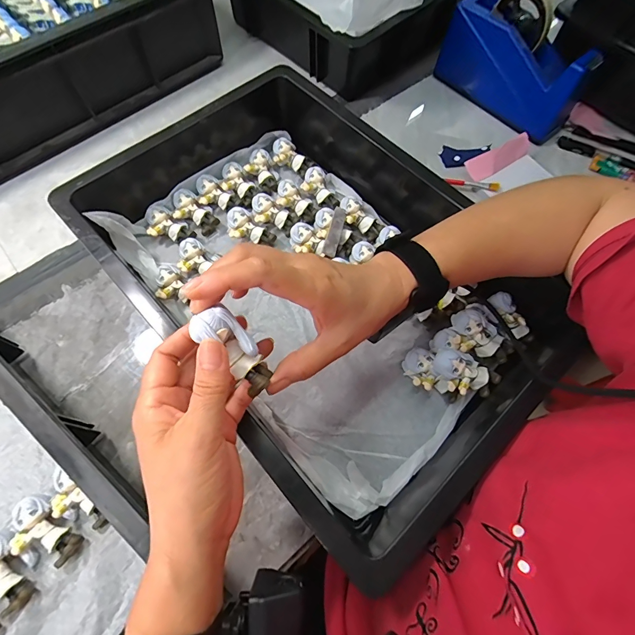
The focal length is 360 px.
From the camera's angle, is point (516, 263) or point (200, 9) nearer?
point (516, 263)

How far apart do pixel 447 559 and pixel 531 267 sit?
0.234 metres

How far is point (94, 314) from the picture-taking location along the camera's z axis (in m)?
0.394

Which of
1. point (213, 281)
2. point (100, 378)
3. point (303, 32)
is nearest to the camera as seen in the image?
point (213, 281)

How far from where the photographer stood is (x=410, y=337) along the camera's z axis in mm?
386

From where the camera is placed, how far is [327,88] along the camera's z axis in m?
0.528

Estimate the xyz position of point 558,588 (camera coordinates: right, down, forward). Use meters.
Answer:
(0.126, 0.141, 0.186)

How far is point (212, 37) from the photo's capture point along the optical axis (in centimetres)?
51.6

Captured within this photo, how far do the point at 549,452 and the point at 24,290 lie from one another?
20.73 inches

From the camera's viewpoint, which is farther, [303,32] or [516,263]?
[303,32]

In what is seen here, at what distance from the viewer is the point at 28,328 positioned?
38.5 cm

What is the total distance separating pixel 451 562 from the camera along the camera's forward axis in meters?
0.250

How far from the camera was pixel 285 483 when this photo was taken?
25.2 cm

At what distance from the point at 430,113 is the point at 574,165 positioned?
0.194m

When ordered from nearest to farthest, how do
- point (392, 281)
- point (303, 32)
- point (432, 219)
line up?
point (392, 281), point (432, 219), point (303, 32)

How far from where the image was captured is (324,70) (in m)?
0.505

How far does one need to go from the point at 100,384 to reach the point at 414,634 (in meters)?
0.342

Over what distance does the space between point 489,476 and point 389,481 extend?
8.4cm

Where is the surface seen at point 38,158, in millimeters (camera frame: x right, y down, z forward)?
(-366, -208, 468)

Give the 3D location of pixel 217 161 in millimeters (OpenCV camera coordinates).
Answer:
(-124, -193, 442)

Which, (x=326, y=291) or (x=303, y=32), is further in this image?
(x=303, y=32)

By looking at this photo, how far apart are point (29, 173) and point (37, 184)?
32 millimetres

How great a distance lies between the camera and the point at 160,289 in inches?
14.91
